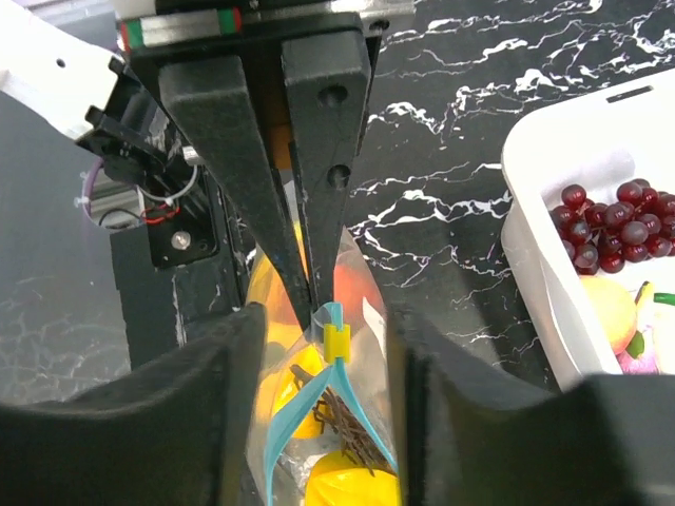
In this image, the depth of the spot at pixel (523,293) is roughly 0.405 m.
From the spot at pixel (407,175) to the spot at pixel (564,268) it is 0.223 m.
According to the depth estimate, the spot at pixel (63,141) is 0.540 m from the camera.
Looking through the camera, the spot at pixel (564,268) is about 0.293 m away.
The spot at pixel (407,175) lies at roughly 0.482 m from the camera.
